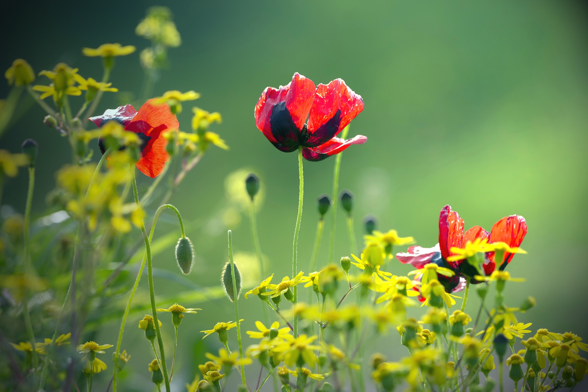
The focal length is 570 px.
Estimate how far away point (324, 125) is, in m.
0.331
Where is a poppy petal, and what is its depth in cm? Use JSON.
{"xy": [285, 112], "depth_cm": 32.7}
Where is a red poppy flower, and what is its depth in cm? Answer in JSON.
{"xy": [314, 108], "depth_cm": 33.3}
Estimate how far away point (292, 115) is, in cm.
32.8
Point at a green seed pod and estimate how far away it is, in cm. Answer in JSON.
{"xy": [229, 280], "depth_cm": 31.4}
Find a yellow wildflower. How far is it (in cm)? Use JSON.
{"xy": [108, 51], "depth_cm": 27.6}
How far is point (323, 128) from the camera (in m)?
0.332
